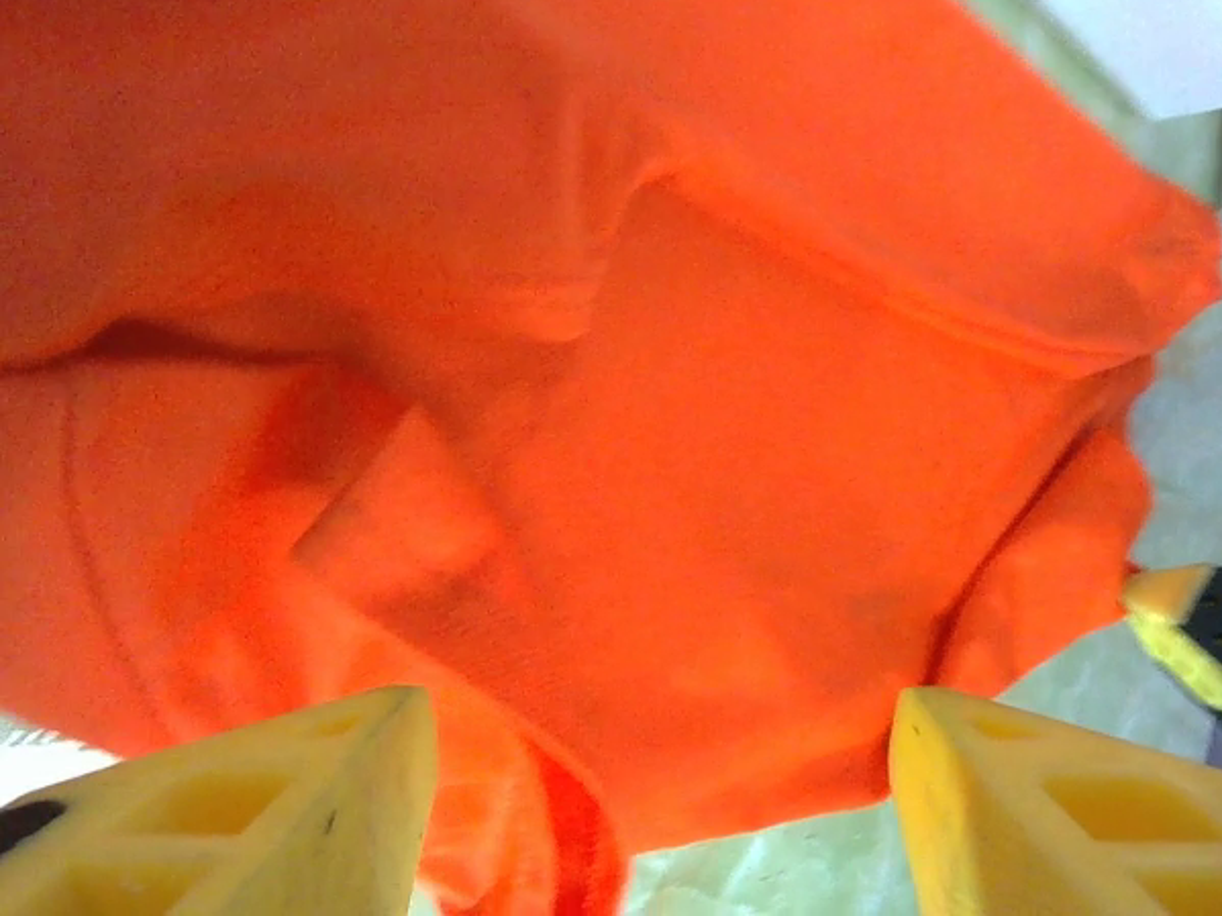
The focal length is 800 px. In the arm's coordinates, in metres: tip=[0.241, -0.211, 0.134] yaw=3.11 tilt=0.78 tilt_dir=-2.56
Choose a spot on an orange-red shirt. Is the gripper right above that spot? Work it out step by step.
Orange-red shirt: pixel (674, 406)
Spot straight below the gripper: (395, 540)
Error right in the image ~ 0.098 m
Error up in the image ~ 0.022 m
Image right, in the arm's axes = (cos(yaw), sin(yaw)) = (cos(3.11), sin(3.11)) = (-1.000, 0.032)
Image up, in the arm's axes = (-sin(yaw), cos(yaw)) = (-0.032, -1.000)
Move = error right * image right + error up * image up = 0.098 * (-1.000, 0.032) + 0.022 * (-0.032, -1.000) = (-0.099, -0.019) m
New position = tip + move = (0.241, -0.211) + (-0.099, -0.019) = (0.142, -0.230) m
Length of the move = sqrt((-0.099)**2 + (-0.019)**2) = 0.101 m
Lined up (within 0.02 m)? 0.101 >= 0.02, so no
